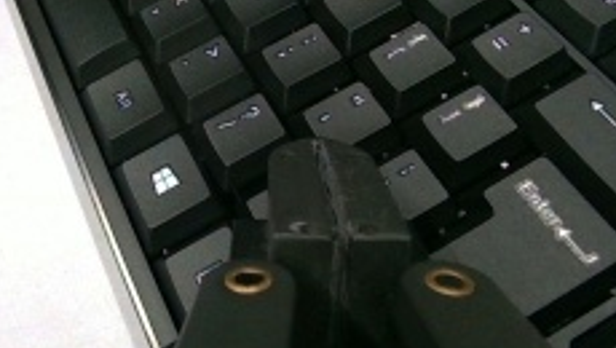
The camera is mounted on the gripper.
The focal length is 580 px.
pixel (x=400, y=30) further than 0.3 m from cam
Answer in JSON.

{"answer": false}

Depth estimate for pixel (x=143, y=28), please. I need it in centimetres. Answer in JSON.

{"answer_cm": 13.8}

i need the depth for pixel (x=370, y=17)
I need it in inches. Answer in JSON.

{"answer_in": 5.1}

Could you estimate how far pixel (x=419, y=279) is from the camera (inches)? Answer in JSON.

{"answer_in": 2.7}

